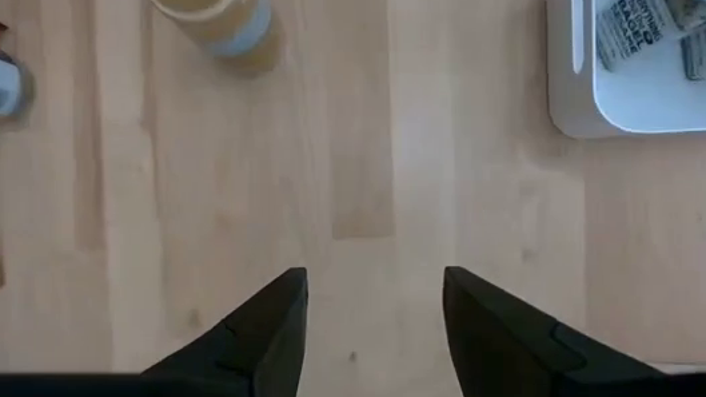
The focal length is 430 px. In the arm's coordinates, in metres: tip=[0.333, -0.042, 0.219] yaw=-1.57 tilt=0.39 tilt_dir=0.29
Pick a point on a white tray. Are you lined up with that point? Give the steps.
White tray: at (586, 114)
Going straight down, the gripper lands at: (382, 237)
Error right in the image ~ 0.122 m
Error up in the image ~ 0.078 m
Image right, in the arm's axes = (cos(yaw), sin(yaw)) = (cos(-1.57), sin(-1.57)) = (0.001, -1.000)
Image up, in the arm's axes = (-sin(yaw), cos(yaw)) = (1.000, 0.001)
Move = error right * image right + error up * image up = 0.122 * (0.001, -1.000) + 0.078 * (1.000, 0.001) = (0.078, -0.122) m
New position = tip + move = (0.333, -0.042) + (0.078, -0.122) = (0.411, -0.164) m
Length of the move = sqrt(0.078**2 + (-0.122)**2) = 0.145 m
Lined up (within 0.02 m)? 0.145 >= 0.02, so no
